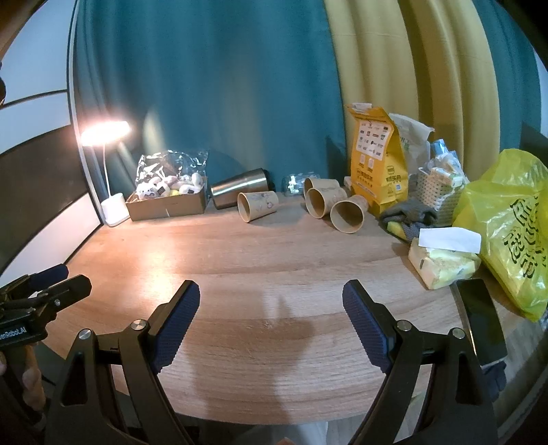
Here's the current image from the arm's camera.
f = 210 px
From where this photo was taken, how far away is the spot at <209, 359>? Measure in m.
0.217
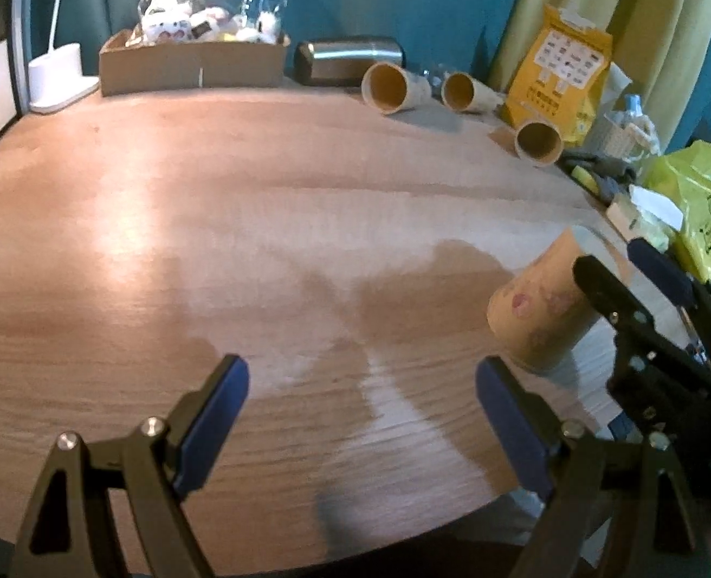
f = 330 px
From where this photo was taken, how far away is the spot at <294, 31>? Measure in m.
0.407
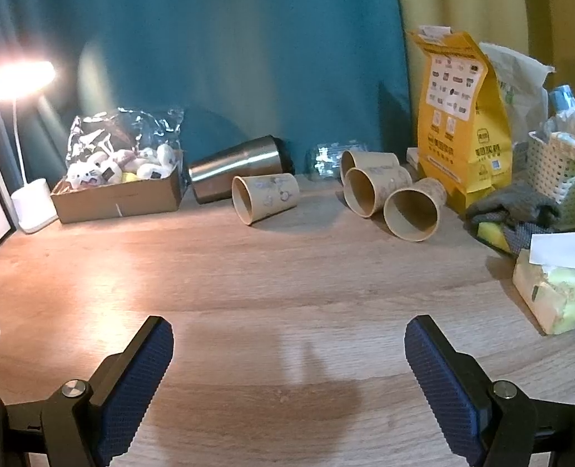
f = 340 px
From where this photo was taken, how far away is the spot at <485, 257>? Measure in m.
0.368
